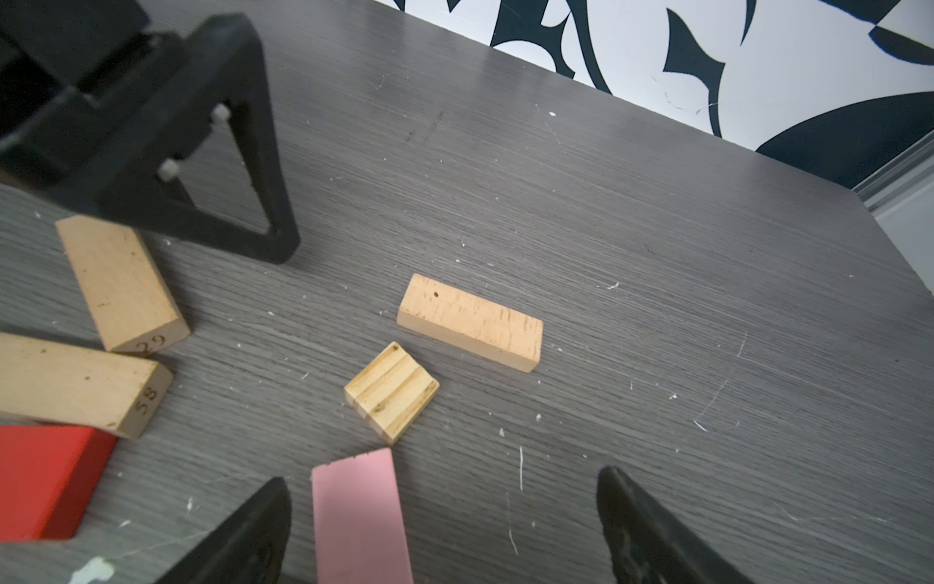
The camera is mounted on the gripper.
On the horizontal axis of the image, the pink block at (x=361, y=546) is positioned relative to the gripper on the left.
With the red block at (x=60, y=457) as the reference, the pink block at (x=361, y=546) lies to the right in the picture.
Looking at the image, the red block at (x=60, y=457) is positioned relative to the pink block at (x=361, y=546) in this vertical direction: up.
